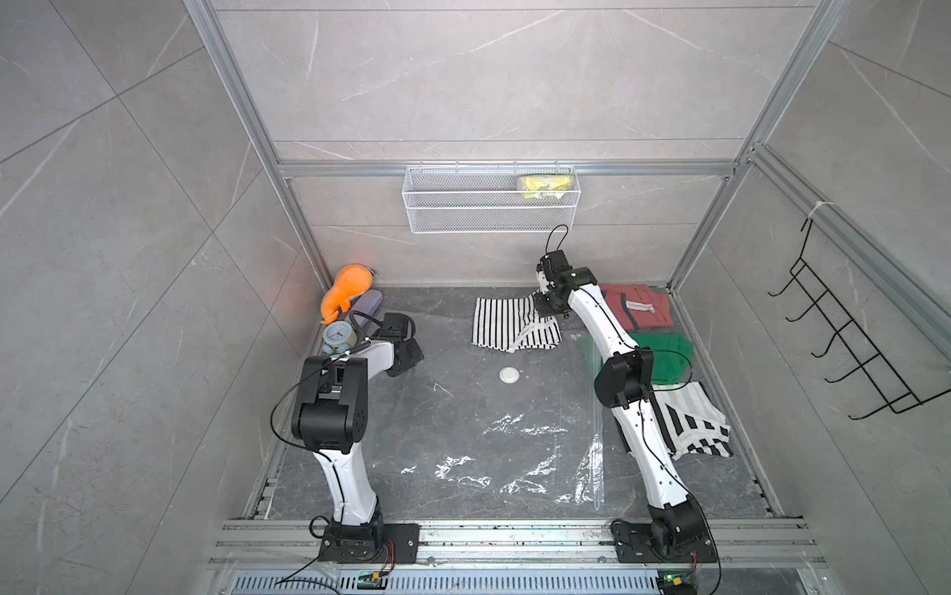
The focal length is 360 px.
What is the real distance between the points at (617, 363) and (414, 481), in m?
0.528
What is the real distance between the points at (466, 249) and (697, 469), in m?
0.858
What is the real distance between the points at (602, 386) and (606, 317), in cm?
14.3
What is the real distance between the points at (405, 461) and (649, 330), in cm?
80.3
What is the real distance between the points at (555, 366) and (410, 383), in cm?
41.2
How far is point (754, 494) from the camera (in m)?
0.816
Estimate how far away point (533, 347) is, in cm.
104.0
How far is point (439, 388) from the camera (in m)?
0.985
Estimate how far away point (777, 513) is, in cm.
83.0
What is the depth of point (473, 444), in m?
0.889
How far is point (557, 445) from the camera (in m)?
0.842
